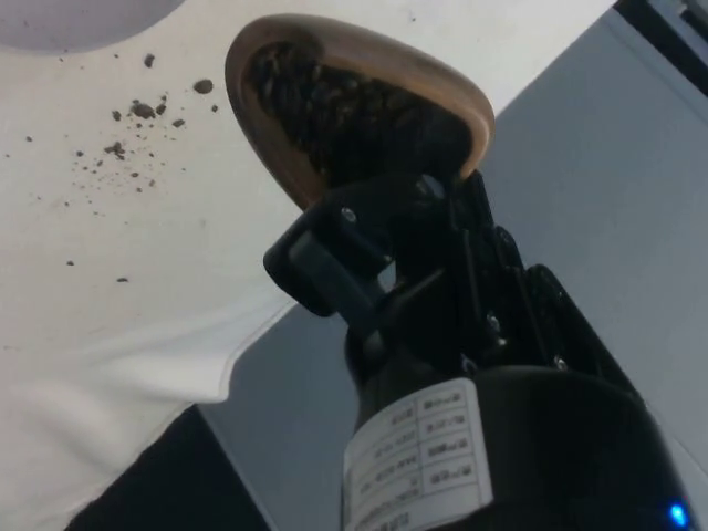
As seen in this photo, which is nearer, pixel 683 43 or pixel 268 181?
pixel 268 181

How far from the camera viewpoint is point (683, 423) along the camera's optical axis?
3.750ft

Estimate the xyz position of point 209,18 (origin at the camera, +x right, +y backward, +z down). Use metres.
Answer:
(-0.078, -0.361, -0.138)

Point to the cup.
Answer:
[354, 105]

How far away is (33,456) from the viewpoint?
68.8 cm

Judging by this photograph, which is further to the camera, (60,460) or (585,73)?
(585,73)

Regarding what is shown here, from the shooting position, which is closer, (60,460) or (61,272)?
(61,272)

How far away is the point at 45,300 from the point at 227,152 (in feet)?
0.551

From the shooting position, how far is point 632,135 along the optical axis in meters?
1.146

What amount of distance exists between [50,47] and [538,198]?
1.044 m

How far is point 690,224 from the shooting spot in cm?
112.6

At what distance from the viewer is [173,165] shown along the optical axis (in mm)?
445

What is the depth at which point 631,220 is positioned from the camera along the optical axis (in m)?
1.153

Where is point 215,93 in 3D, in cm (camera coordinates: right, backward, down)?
(-8.6, -41.2, -11.2)

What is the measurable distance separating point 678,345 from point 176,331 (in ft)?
2.839

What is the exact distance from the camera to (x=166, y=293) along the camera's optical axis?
581mm

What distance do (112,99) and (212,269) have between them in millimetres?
247

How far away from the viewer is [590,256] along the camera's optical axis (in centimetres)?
117.5
